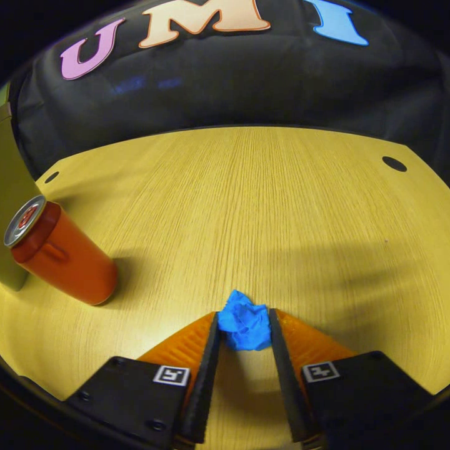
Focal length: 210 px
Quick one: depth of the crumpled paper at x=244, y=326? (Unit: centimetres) 13.8cm.
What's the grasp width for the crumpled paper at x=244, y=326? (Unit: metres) 0.037m.
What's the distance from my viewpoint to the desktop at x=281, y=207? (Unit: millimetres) 241mm.
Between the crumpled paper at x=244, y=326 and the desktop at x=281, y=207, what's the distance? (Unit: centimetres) 16.3cm.
